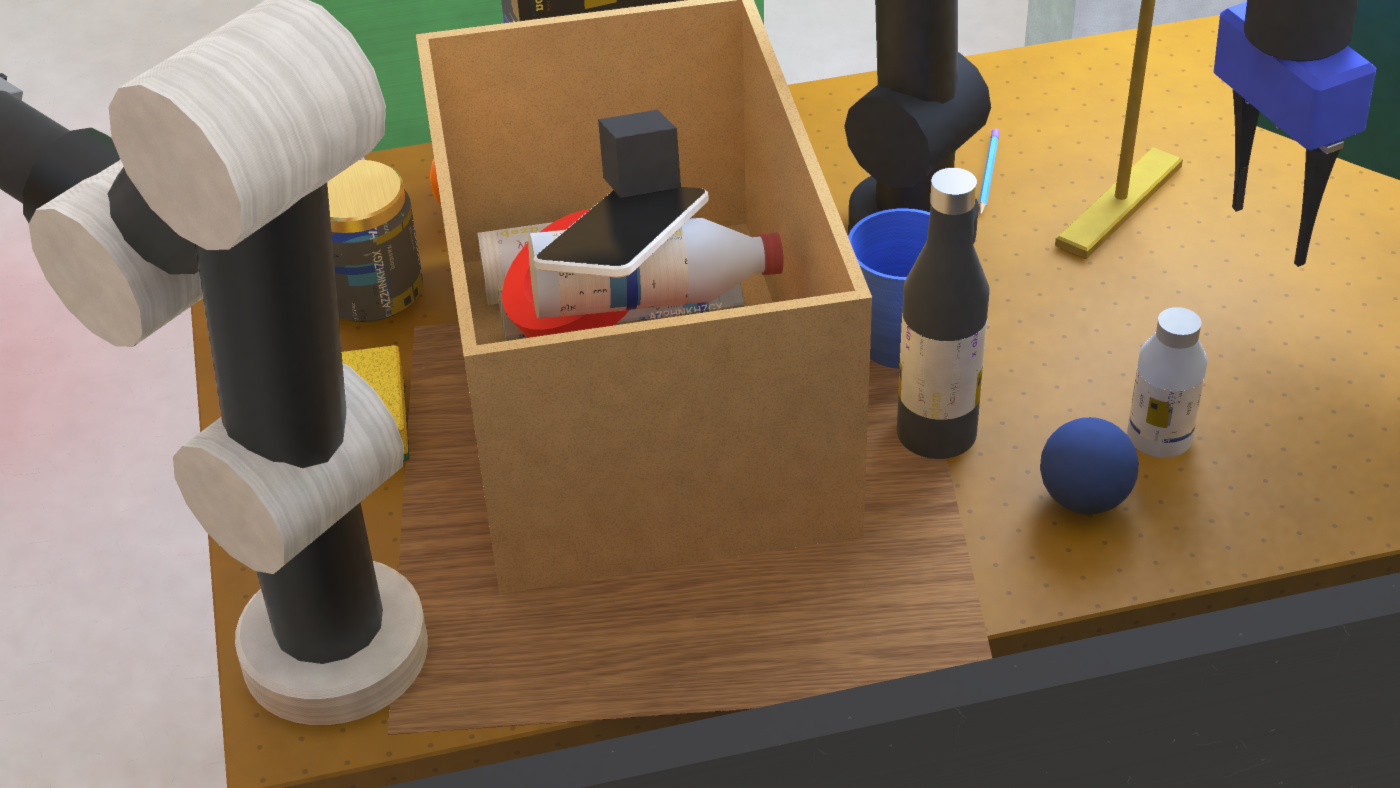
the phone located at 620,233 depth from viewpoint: 4.5 feet
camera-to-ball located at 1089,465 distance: 4.5 feet
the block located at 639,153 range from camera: 4.6 feet
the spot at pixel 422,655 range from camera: 4.3 feet
